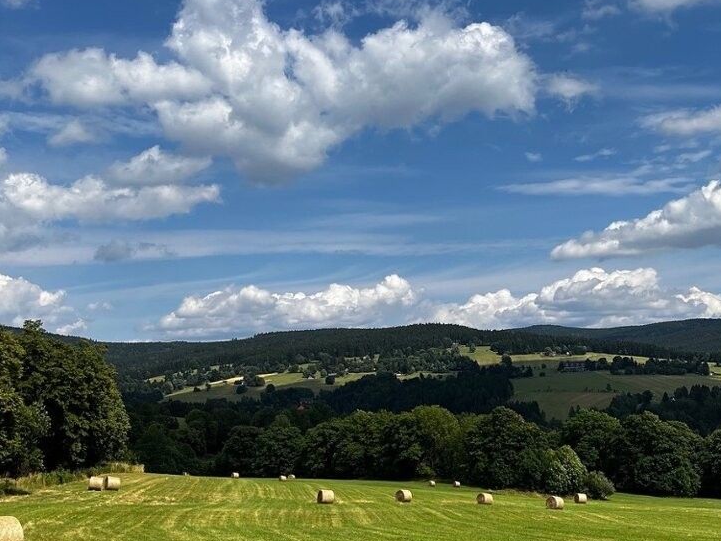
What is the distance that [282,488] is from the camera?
62.6 m

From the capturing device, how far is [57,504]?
133 ft

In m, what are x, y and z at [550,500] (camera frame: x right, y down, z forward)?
(15.05, 18.20, 54.95)

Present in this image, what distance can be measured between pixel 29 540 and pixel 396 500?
1322 inches

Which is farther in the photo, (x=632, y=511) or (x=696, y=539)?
(x=632, y=511)

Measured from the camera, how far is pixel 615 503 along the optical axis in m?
68.6

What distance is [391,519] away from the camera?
132 feet

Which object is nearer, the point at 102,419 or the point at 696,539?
the point at 696,539

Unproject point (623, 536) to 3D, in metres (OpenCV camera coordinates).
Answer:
(12.61, 12.74, 32.95)

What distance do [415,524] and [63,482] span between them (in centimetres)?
3351

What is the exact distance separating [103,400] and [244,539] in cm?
4221

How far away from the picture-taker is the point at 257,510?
40984 mm

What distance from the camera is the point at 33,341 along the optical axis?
6212cm

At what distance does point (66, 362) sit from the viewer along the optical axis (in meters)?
64.2

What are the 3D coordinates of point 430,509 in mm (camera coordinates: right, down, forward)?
(4863, 16498, 48391)

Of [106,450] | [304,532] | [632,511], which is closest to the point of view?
[304,532]

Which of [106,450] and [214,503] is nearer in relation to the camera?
[214,503]

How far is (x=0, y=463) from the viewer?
4809cm

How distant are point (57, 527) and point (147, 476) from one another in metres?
39.3

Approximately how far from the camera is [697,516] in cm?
5351

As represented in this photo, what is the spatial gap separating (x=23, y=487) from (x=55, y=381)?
40.1 feet

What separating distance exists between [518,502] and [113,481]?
32040 mm

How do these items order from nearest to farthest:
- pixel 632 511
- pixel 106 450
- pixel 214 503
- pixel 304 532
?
pixel 304 532 → pixel 214 503 → pixel 632 511 → pixel 106 450
